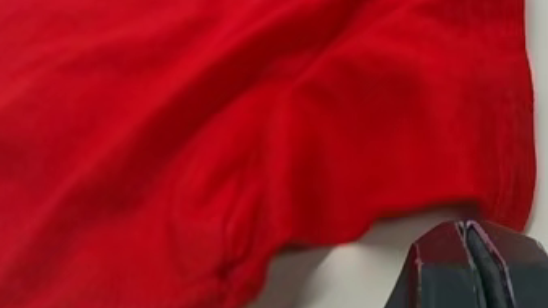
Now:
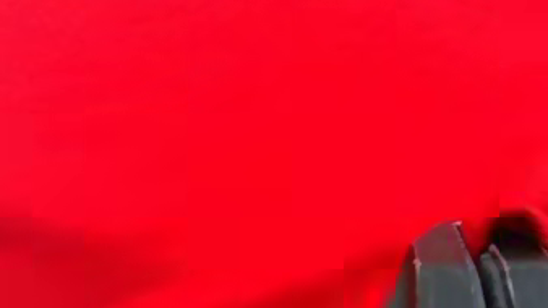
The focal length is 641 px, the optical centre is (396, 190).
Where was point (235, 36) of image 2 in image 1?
[223, 9]
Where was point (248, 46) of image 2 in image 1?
[236, 14]
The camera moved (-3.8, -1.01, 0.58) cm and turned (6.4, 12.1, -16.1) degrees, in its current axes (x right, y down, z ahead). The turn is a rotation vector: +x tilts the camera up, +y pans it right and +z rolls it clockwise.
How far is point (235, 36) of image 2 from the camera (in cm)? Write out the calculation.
Same point in image 1: (223, 9)
Lens distortion: small
Corrected for the turn = (223, 9) rotated by (-6.4, -12.1, 16.1) degrees = (128, 12)
Disparity in x = 128 - 235 = -107 px
Pixels from centre = 128 - 396 = -268 px
Depth = (focal length · move right - pixels from centre · move ahead) / disparity = (641 · (-3.8) - (-268) · 0.58) / (-107) = (-2435.8 - (-155.44)) / (-107) = -2280.36 / (-107) = 21.3 cm
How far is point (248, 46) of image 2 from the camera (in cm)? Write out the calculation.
Same point in image 1: (236, 14)
Lens distortion: small
Corrected for the turn = (236, 14) rotated by (-6.4, -12.1, 16.1) degrees = (140, 21)
Disparity in x = 140 - 248 = -108 px
Pixels from centre = 140 - 396 = -256 px
Depth = (focal length · move right - pixels from centre · move ahead) / disparity = (641 · (-3.8) - (-256) · 0.58) / (-108) = (-2435.8 - (-148.48)) / (-108) = -2287.32 / (-108) = 21.2 cm
